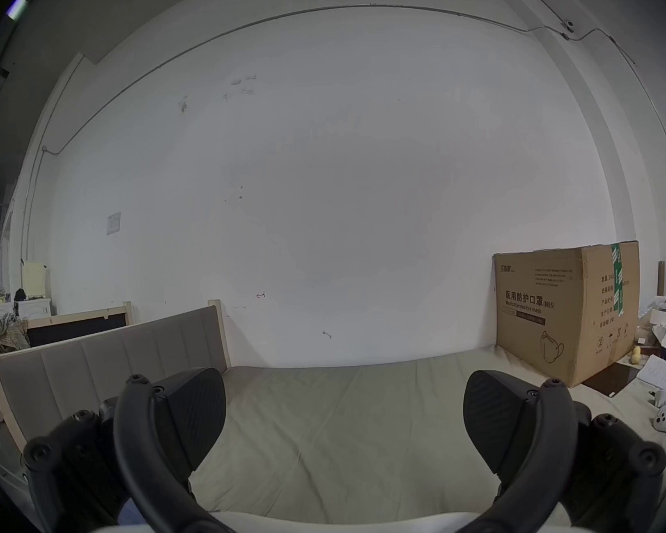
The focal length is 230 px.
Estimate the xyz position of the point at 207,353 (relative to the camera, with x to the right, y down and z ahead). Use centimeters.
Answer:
(-62.1, 42.9, 100.0)

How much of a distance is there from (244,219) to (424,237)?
0.958 meters

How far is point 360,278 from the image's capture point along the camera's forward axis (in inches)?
44.95

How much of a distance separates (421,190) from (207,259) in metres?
1.234

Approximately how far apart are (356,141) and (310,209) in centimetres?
45.6

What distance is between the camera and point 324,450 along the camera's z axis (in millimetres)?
511

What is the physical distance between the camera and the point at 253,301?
3.939 ft

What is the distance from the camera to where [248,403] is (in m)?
0.780

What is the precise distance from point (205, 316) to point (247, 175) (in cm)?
79.4

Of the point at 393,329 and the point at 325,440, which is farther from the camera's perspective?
the point at 393,329

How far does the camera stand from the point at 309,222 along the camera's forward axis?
117.0 centimetres

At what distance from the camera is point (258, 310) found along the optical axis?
3.928 feet

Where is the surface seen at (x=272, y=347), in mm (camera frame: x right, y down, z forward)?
(-328, 433, 1187)

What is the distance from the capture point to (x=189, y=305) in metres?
1.244

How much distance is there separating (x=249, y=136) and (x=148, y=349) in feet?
4.032

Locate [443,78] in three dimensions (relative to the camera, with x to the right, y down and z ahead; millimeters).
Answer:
(705, -1224, 1076)

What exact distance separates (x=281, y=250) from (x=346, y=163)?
1.861 feet

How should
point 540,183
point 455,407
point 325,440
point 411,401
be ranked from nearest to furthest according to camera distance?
point 325,440 → point 455,407 → point 411,401 → point 540,183

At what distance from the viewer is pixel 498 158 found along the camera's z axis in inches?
41.26

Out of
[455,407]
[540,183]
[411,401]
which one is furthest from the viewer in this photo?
[540,183]

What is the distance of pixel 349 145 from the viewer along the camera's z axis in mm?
1147

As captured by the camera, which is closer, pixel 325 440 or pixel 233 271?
pixel 325 440

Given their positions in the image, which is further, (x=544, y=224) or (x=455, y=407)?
(x=544, y=224)
